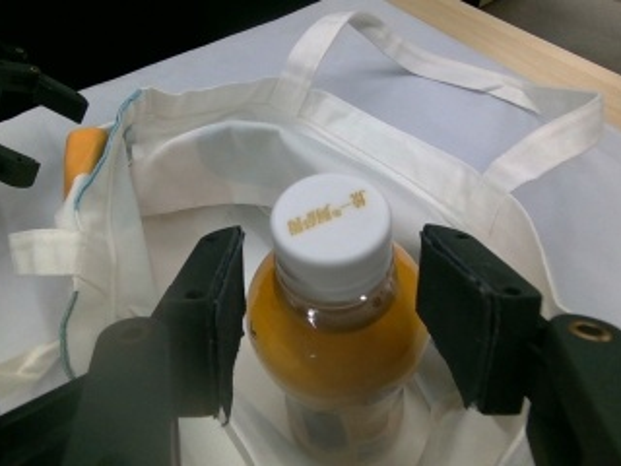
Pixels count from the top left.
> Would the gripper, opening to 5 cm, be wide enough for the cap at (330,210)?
yep
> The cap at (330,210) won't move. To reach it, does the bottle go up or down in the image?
up
